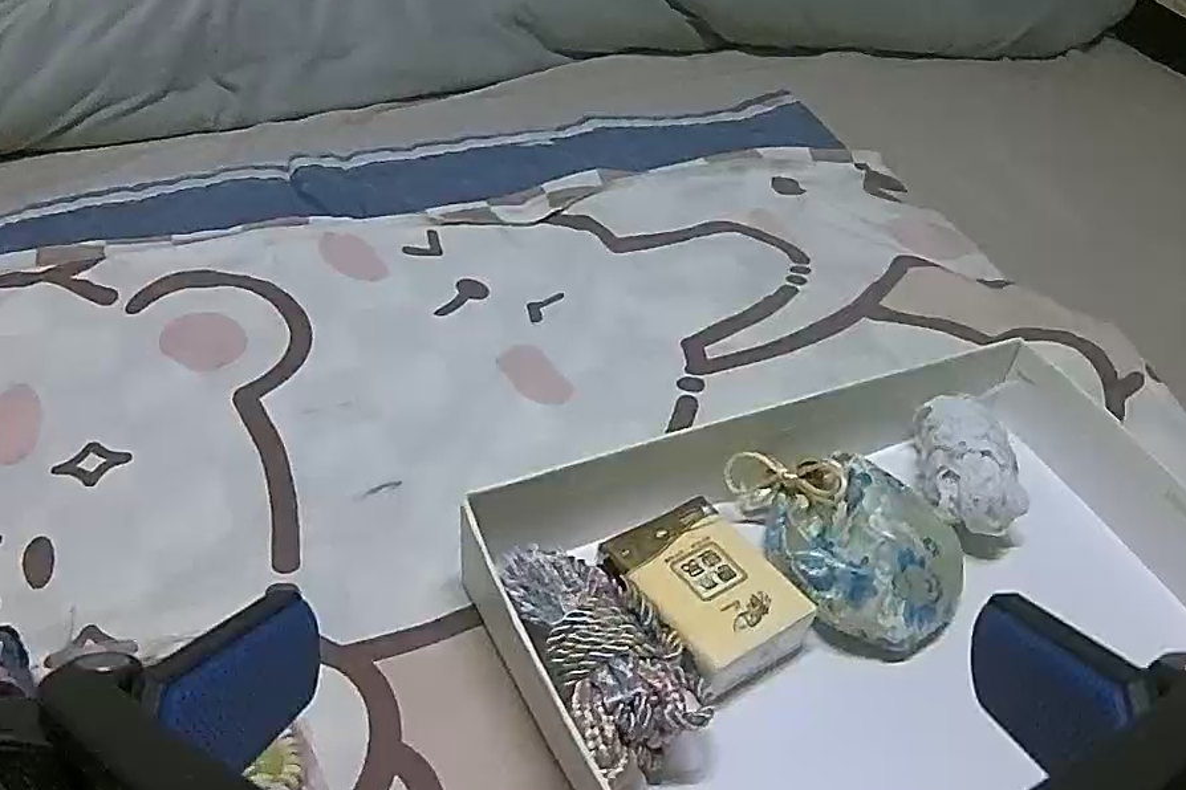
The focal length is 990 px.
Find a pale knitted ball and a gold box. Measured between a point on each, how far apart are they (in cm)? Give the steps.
Pale knitted ball: pixel (967, 465), depth ~ 43.1 cm
Gold box: pixel (728, 591), depth ~ 37.5 cm
Gap in the image plane ~ 12.1 cm
Depth gap = 43.1 - 37.5 = 5.6 cm
Straight-line distance = sqrt(gap in the image plane**2 + depth gap**2) = sqrt(12.1**2 + 5.6**2) = 13.3 cm
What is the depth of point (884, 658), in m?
0.390
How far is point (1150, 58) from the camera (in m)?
1.171
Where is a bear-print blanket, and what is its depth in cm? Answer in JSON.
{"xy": [118, 359], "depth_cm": 43.7}
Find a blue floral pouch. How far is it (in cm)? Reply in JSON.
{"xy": [868, 558], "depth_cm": 39.4}
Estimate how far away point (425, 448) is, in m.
0.442
